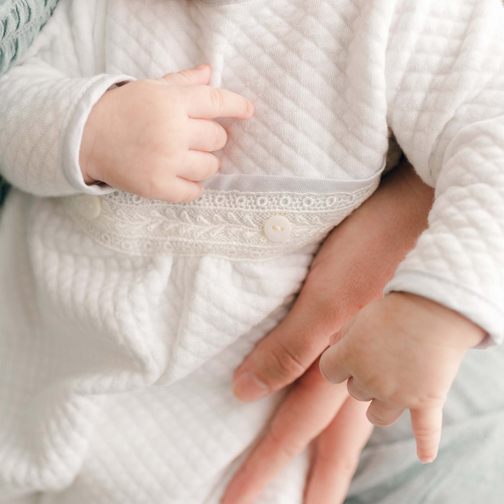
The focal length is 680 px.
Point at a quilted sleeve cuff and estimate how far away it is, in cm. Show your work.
Pixel: (78, 130)
Edge pixels: (73, 186), (97, 75)
Size in the image = √((97 - 73)² + (186 - 75)²) = 114 px
Physical size ≈ 4.5 cm
Distance = focal length × physical size / size in the image = 680 × 4.5 / 114 = 26.8 cm
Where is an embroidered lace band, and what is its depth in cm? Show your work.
Pixel: (214, 223)
Edge pixels: (80, 225), (375, 187)
Size in the image = √((375 - 80)² + (225 - 187)²) = 297 px
Physical size ≈ 13.2 cm
Distance = focal length × physical size / size in the image = 680 × 13.2 / 297 = 30.2 cm
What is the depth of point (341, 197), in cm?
28.9
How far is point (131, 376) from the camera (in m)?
0.317
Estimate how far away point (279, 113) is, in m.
0.284
